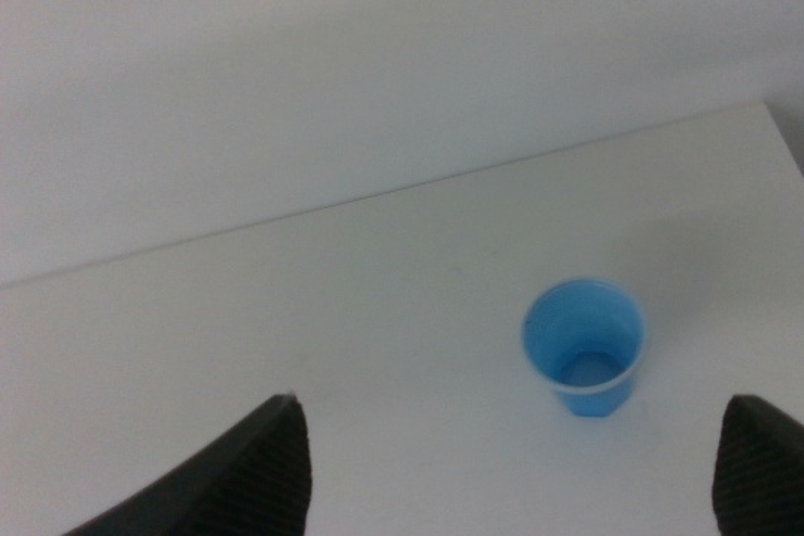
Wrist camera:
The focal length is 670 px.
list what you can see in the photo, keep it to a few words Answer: blue cup, white table, pale wall, dark gripper fingers
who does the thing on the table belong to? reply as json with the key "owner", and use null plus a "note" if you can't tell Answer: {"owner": null, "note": "can't tell who owns it from a photo"}
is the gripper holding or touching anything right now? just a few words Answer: no, nothing between the fingers
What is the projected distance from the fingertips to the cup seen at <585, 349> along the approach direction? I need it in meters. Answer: 0.294 m
